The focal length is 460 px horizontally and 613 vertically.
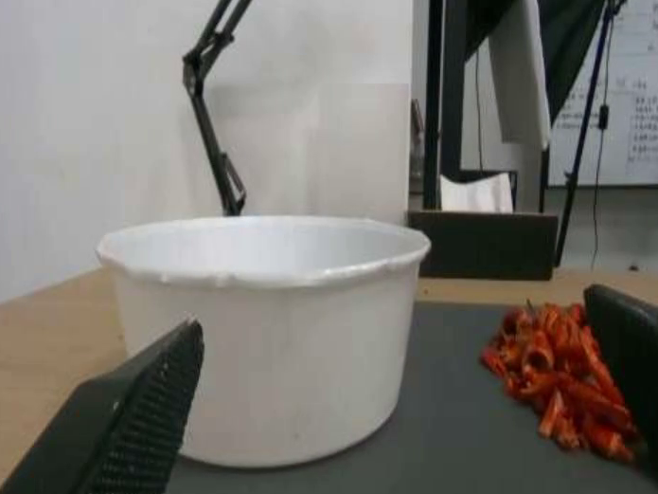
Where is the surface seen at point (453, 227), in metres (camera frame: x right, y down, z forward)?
(0.191, -0.022, 0.696)

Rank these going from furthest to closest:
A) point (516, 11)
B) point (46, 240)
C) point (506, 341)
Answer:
point (516, 11)
point (46, 240)
point (506, 341)

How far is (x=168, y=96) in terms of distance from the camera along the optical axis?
0.865 meters

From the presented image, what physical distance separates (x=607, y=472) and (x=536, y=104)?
1155 mm

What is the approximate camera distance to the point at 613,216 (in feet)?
8.697

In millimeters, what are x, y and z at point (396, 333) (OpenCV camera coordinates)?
(42, 40, 279)

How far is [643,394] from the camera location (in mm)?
92

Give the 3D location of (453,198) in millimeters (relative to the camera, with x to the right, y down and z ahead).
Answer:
(209, -60, 767)

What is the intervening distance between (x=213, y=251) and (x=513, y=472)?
0.278 meters

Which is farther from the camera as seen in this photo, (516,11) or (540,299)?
(516,11)

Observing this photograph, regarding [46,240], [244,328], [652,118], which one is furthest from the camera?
[652,118]

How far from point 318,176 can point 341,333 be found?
23.74 inches

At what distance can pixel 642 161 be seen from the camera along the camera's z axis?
245.3 cm

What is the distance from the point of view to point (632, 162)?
2461mm

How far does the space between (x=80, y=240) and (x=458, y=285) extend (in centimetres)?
72.7

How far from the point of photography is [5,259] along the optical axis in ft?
3.139

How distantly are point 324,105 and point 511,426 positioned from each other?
565 millimetres

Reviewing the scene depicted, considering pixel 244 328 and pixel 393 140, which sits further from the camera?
pixel 393 140

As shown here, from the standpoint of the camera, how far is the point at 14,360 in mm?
422

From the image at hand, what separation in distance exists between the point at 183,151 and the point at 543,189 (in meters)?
2.218

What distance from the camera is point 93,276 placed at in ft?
2.353

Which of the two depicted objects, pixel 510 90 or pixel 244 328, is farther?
pixel 510 90

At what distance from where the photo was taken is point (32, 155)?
92.2cm
